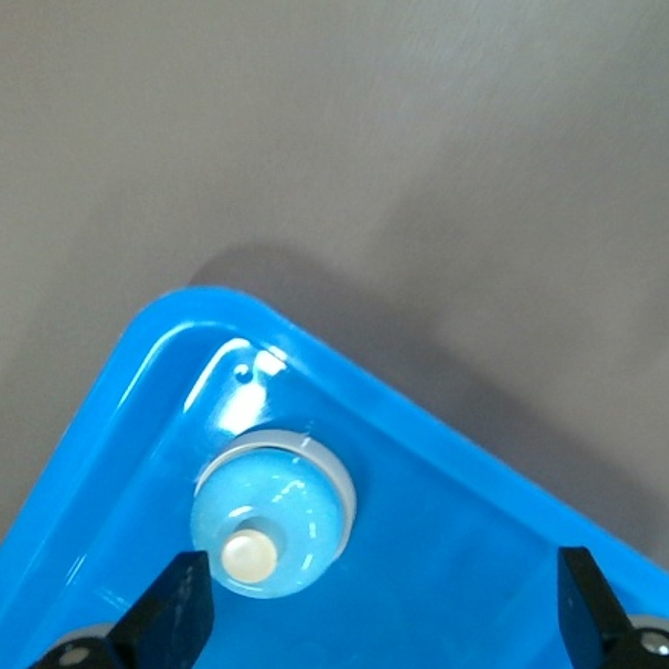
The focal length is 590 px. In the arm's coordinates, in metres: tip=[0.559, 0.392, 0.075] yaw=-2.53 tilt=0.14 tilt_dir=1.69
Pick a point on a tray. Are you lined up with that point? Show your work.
Tray: pixel (435, 436)
Spot straight below the gripper: (406, 445)
Gap right in the picture ≈ 0.012 m
Gap up in the picture ≈ 0.017 m
Picture right, in the arm's axes = (cos(yaw), sin(yaw)) = (cos(-2.53), sin(-2.53)) = (-0.819, -0.574)
Picture up, in the arm's axes = (-sin(yaw), cos(yaw)) = (0.574, -0.819)
Move = gap right · picture right + gap up · picture up = 0.012 · (-0.819, -0.574) + 0.017 · (0.574, -0.819) = (0.000, -0.021) m
Target = tip + move = (0.559, 0.392) + (0.000, -0.021) = (0.559, 0.371) m
Length of the move = √(0.000² + (-0.021)²) = 0.021 m
Lined up (within 0.02 m)? 0.021 ≥ 0.02, so no
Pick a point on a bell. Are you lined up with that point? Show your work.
Bell: pixel (270, 517)
Spot straight below the gripper: (406, 445)
Gap right in the picture ≈ -0.047 m
Gap up in the picture ≈ -0.012 m
Picture right, in the arm's axes = (cos(yaw), sin(yaw)) = (cos(-2.53), sin(-2.53)) = (-0.819, -0.574)
Picture up, in the arm's axes = (-sin(yaw), cos(yaw)) = (0.574, -0.819)
Move = gap right · picture right + gap up · picture up = -0.047 · (-0.819, -0.574) + (-0.012) · (0.574, -0.819) = (0.032, 0.037) m
Target = tip + move = (0.559, 0.392) + (0.032, 0.037) = (0.591, 0.429) m
Length of the move = √(0.032² + 0.037²) = 0.049 m
Lined up (within 0.02 m)? 0.049 ≥ 0.02, so no
